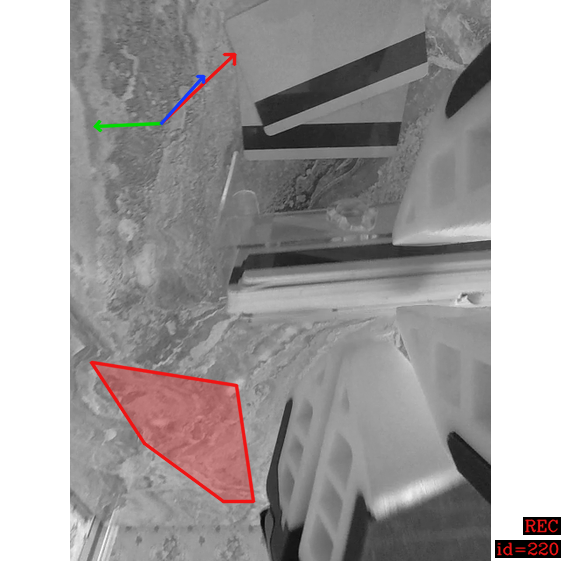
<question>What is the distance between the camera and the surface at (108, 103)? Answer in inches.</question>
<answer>Roughly 6.9 in</answer>
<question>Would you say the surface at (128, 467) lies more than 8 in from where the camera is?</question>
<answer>Yes</answer>
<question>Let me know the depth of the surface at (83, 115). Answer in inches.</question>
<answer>Roughly 7.0 in</answer>
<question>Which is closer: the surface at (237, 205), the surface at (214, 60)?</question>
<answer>The surface at (214, 60)</answer>
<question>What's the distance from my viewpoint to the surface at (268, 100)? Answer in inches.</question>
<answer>Roughly 6.9 in</answer>
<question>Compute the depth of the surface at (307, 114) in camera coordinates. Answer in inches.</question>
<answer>Roughly 7.0 in</answer>
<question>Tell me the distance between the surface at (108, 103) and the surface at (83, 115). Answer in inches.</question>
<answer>Roughly 0.6 in</answer>
